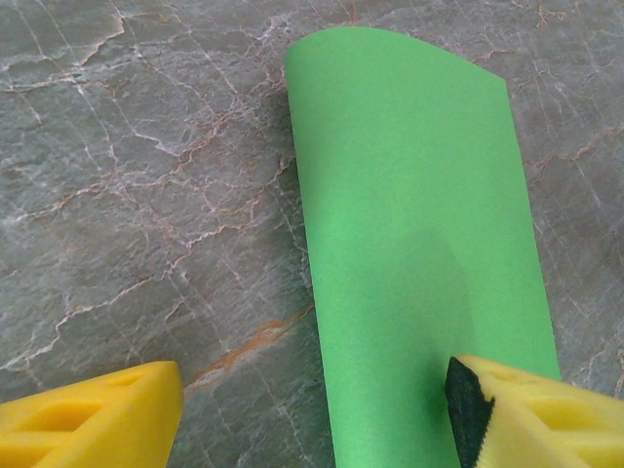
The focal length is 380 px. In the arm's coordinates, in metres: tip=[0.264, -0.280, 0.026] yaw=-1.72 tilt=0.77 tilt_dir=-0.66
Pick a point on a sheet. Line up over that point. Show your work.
Sheet: pixel (419, 224)
Going straight down, the gripper lands at: (288, 368)
Gap right in the image: about 0.028 m
Gap up in the image: about 0.039 m
Image right, in the arm's axes = (cos(yaw), sin(yaw)) = (cos(-1.72), sin(-1.72)) = (-0.149, -0.989)
Image up, in the arm's axes = (-sin(yaw), cos(yaw)) = (0.989, -0.149)
Move = gap right * image right + gap up * image up = 0.028 * (-0.149, -0.989) + 0.039 * (0.989, -0.149) = (0.034, -0.034) m
New position = tip + move = (0.264, -0.280) + (0.034, -0.034) = (0.298, -0.314) m
Distance to move = sqrt(0.034^2 + (-0.034)^2) = 0.048 m
Lined up before the move (within 0.02 m)? 0.048 >= 0.02, so no
